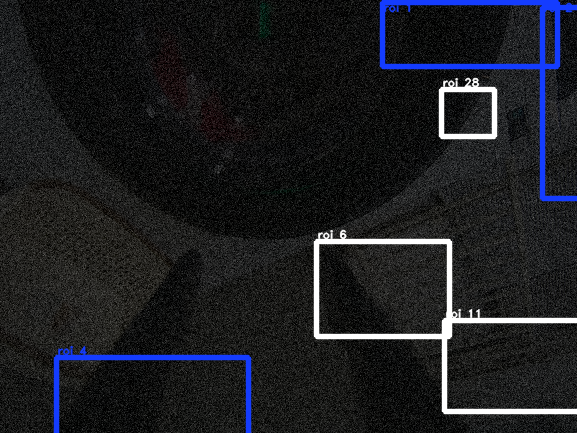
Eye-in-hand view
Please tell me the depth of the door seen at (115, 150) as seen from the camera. about 36.1 cm
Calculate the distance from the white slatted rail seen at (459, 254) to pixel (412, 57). about 162.8 cm
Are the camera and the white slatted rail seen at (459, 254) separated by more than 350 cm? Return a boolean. false
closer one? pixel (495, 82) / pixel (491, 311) pixel (495, 82)
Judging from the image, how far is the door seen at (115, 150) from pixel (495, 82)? about 47.6 cm
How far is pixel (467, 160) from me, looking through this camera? about 43.6 cm
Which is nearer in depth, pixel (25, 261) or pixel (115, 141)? pixel (115, 141)
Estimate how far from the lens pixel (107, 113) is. about 33.9 cm
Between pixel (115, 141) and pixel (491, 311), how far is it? about 240.7 cm
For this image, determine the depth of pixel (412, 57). about 33.3 cm
